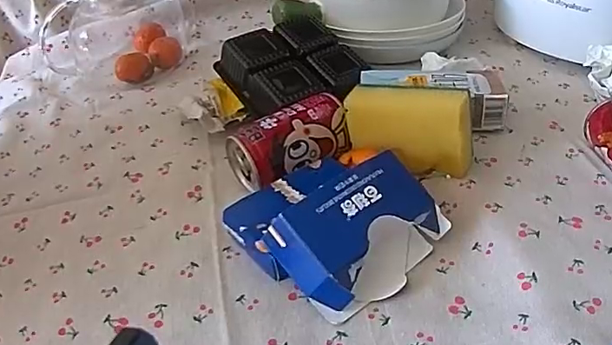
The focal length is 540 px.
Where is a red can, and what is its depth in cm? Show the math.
Position in the image: (307, 132)
Opposite edges: (276, 111), (300, 167)
Size in the image = √((300 - 276)² + (167 - 111)²) = 61 px
Actual size ≈ 4.4 cm
Distance = focal length · actual size / size in the image = 540 · 4.4 / 61 = 39.0 cm
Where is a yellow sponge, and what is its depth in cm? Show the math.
Position in the image: (423, 123)
Opposite edges: (348, 127), (471, 134)
Size in the image = √((471 - 348)² + (134 - 127)²) = 123 px
Actual size ≈ 8.9 cm
Distance = focal length · actual size / size in the image = 540 · 8.9 / 123 = 39.1 cm
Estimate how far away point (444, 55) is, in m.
0.554
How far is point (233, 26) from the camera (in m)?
0.619
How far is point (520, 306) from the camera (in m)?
0.299
